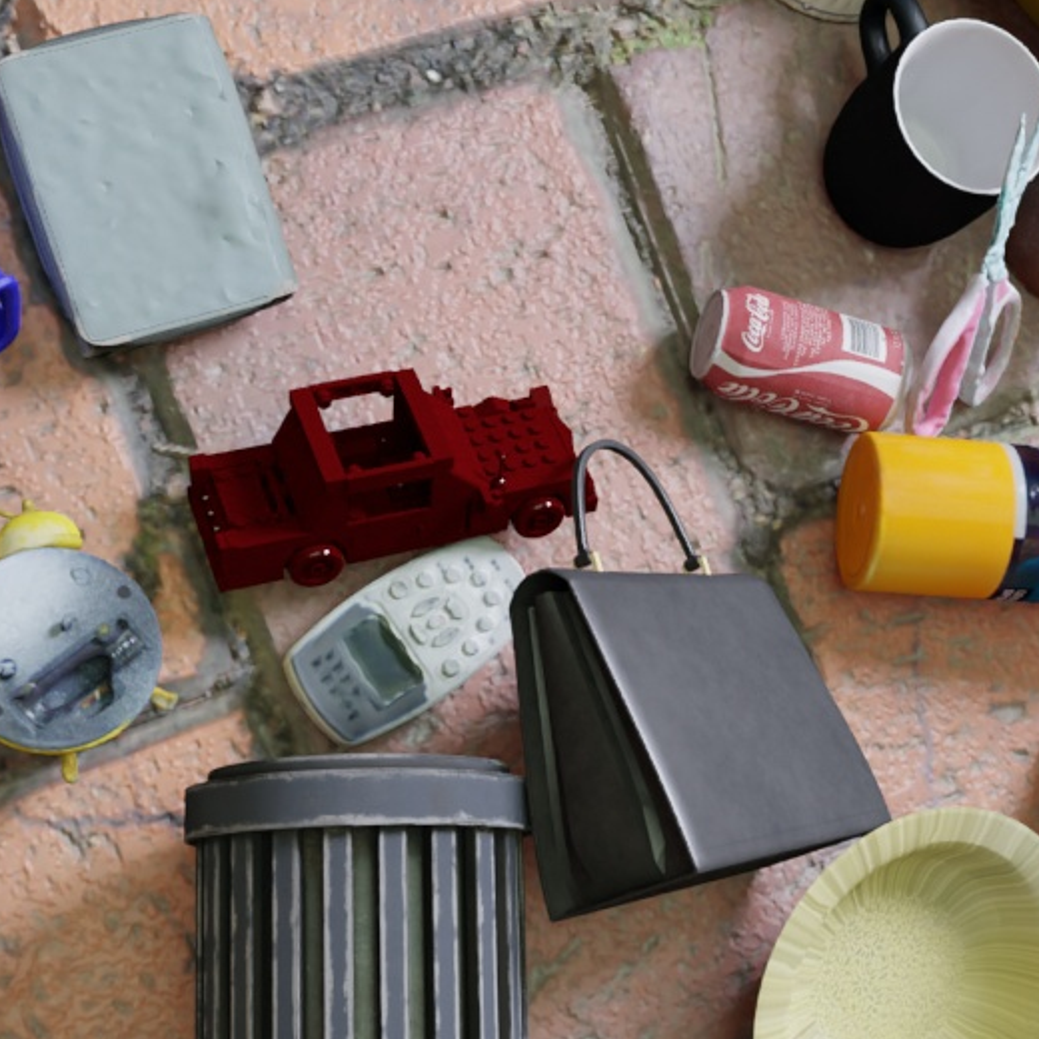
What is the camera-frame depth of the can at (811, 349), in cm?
87.3
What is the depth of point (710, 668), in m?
0.75
